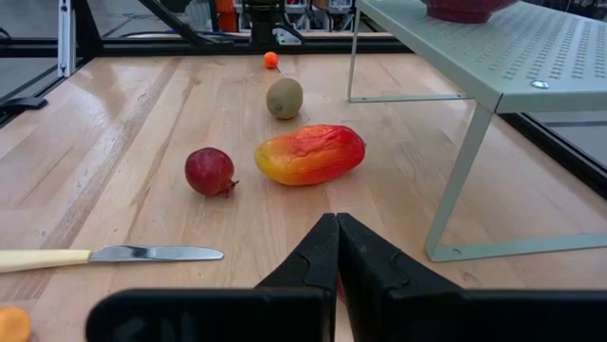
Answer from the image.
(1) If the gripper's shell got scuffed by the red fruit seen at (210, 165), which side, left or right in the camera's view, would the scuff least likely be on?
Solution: right
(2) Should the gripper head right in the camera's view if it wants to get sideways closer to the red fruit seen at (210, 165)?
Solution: no
